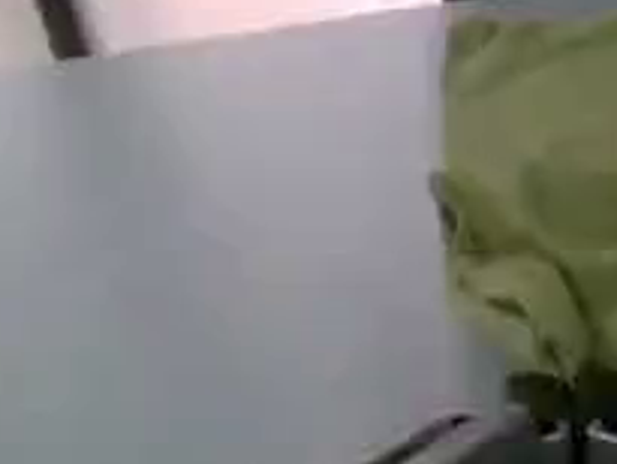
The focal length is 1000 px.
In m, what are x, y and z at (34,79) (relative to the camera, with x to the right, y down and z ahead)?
(-0.140, -0.082, 0.556)

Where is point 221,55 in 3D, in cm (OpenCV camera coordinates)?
(-4.3, -9.1, 52.2)

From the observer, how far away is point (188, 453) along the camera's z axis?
242 millimetres

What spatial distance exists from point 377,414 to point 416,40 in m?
0.284

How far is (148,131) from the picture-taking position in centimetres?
44.8

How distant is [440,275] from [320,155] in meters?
0.112

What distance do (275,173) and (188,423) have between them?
0.140m

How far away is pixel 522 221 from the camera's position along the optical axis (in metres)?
0.296

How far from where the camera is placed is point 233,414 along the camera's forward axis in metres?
0.252

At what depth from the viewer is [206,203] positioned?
0.366 meters

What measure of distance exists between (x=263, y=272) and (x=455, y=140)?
9.6 centimetres

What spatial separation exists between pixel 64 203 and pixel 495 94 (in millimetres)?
169

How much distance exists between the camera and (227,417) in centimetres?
25.1

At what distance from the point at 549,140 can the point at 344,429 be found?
0.152 m

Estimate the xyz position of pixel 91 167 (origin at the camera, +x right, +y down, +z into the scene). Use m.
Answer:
(-0.084, -0.027, 0.421)

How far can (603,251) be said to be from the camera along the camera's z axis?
0.888ft

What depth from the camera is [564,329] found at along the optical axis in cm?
23.9

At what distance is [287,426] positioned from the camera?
0.241 meters
